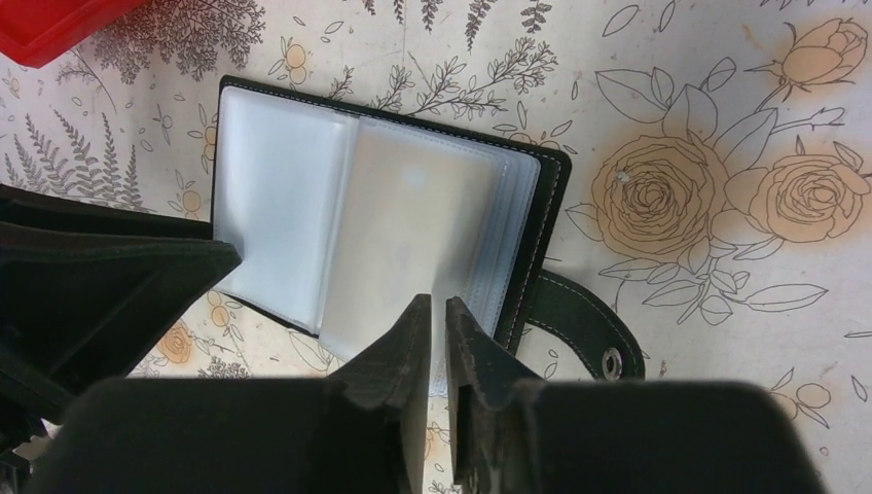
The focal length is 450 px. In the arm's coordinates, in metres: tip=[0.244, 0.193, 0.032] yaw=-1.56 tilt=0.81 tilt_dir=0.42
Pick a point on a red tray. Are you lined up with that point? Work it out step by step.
Red tray: pixel (43, 25)
Going straight down, the gripper lands at: (467, 288)
Offset right in the image ≈ -0.185 m
Offset up in the image ≈ 0.113 m
Image right, in the arm's axes = (cos(yaw), sin(yaw)) = (cos(-1.56), sin(-1.56)) = (0.011, -1.000)
Image up, in the arm's axes = (-sin(yaw), cos(yaw)) = (1.000, 0.011)
Move = offset right · image right + offset up · image up = -0.185 · (0.011, -1.000) + 0.113 · (1.000, 0.011) = (0.111, 0.186) m
Target = tip + move = (0.244, 0.193) + (0.111, 0.186) = (0.355, 0.379) m
Length of the move = √(0.111² + 0.186²) = 0.217 m
Lined up (within 0.02 m)? 0.217 ≥ 0.02, so no
